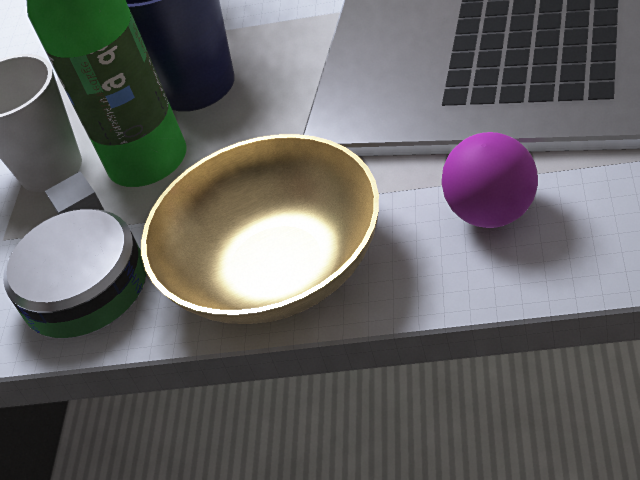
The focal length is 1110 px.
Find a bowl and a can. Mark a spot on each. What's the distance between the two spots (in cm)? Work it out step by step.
Bowl: pixel (261, 228), depth ~ 71.1 cm
Can: pixel (75, 273), depth ~ 67.7 cm
Offset across the image ~ 11.5 cm
Depth offset = 71.1 - 67.7 = 3.4 cm
Straight-line distance = sqrt(offset across the image**2 + depth offset**2) = sqrt(11.5**2 + 3.4**2) = 12.0 cm
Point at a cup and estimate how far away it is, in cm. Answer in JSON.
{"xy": [35, 124], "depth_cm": 74.5}
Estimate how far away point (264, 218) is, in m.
0.716
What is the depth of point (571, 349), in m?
1.349
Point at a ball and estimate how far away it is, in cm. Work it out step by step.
Location: (489, 180)
Edge pixels: (456, 146), (523, 213)
Span in pixels = sqrt((523 - 456)**2 + (213 - 146)**2) = 95 px
Real span ~ 5.5 cm
Distance = focal length * real span / span in pixels = 1110 * 5.5 / 95 = 64.3 cm
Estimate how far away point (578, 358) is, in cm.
133.8
